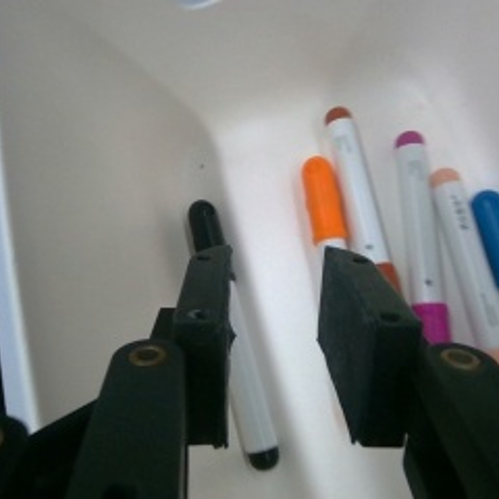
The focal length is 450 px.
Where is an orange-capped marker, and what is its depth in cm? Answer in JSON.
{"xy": [319, 181], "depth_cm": 22.7}
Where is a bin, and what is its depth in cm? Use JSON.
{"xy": [156, 102], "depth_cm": 21.7}
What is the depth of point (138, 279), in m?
0.173
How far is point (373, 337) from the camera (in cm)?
7.2
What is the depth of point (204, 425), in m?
0.076
